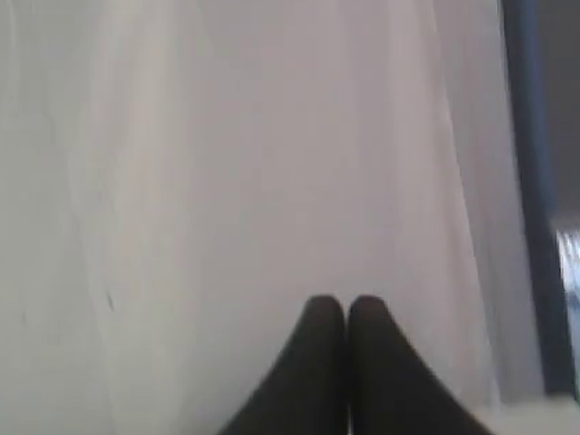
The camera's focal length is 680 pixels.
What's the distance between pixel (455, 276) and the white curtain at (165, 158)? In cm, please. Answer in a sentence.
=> A string stretched from pixel (455, 276) to the white curtain at (165, 158) would measure 31.6cm.
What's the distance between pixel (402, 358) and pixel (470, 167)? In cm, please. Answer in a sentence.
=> A string stretched from pixel (402, 358) to pixel (470, 167) would measure 60.0cm.
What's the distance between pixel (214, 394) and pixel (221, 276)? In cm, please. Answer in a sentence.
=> A string stretched from pixel (214, 394) to pixel (221, 276) would measure 12.2cm.
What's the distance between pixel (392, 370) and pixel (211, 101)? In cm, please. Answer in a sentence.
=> A string stretched from pixel (392, 370) to pixel (211, 101) would measure 60.7cm.
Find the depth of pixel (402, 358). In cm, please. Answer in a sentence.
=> Judging by eye, pixel (402, 358) is 9.1cm from the camera.
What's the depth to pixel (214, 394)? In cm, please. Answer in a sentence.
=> Pixel (214, 394) has a depth from the camera of 71.4cm.
